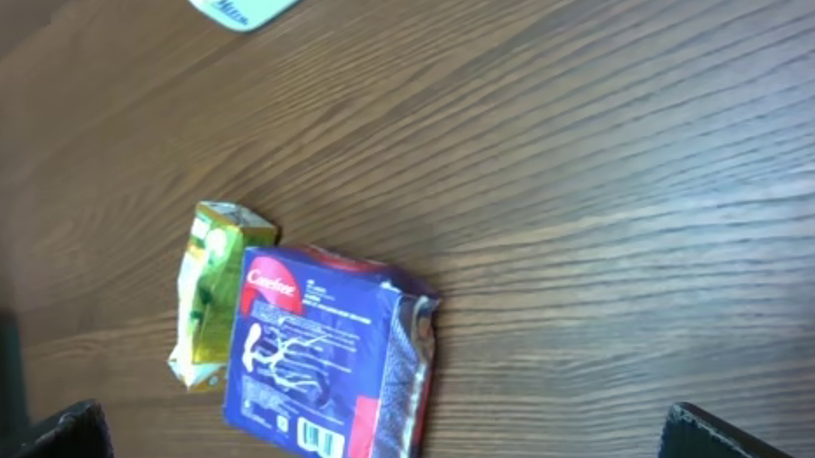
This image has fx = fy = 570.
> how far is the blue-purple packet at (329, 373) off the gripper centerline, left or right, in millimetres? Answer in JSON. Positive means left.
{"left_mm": 30}
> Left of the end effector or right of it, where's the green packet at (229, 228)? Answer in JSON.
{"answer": "left"}
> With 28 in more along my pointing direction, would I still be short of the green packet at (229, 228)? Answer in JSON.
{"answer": false}
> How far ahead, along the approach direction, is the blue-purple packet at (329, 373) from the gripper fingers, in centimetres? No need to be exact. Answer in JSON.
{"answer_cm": 18}
